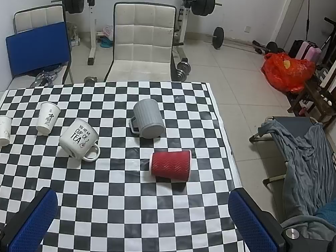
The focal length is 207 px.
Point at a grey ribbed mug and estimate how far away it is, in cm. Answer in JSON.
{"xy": [148, 118], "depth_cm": 60.2}
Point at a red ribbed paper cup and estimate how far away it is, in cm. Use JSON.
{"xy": [172, 166], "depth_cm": 51.8}
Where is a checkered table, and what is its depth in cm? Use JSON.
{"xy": [131, 224], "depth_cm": 48.2}
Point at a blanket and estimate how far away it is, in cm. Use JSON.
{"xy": [308, 157], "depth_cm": 119.0}
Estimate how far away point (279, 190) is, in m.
1.280
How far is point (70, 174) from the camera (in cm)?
55.2
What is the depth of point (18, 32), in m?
1.157
